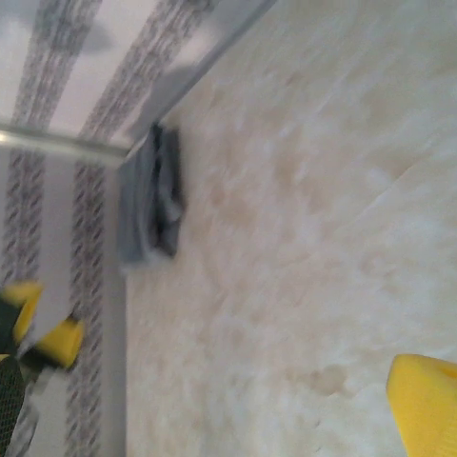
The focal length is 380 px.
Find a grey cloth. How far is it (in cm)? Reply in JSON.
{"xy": [150, 209], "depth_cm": 59.8}
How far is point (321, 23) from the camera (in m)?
0.381
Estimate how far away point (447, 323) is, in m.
0.258
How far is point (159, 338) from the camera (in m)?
0.637
